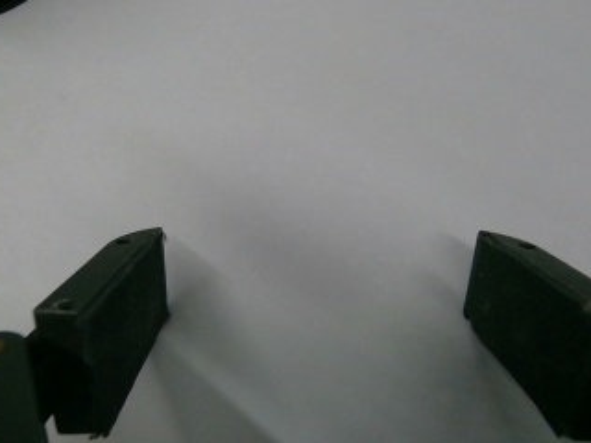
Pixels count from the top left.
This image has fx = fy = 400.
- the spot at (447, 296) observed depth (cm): 10.6
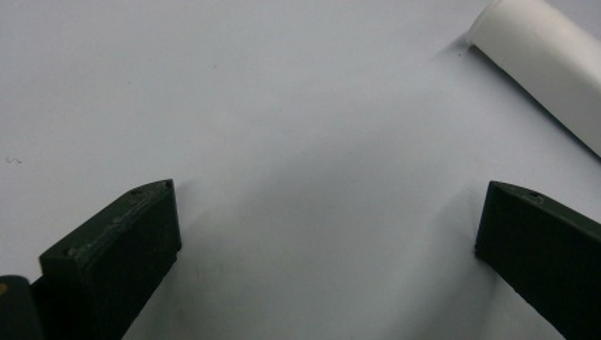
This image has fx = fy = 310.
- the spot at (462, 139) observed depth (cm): 11.2
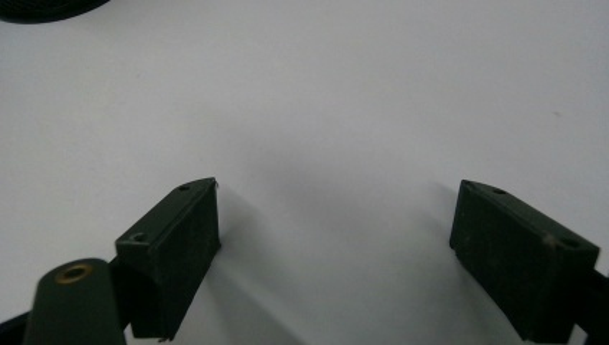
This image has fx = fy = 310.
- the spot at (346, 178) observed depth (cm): 11.3
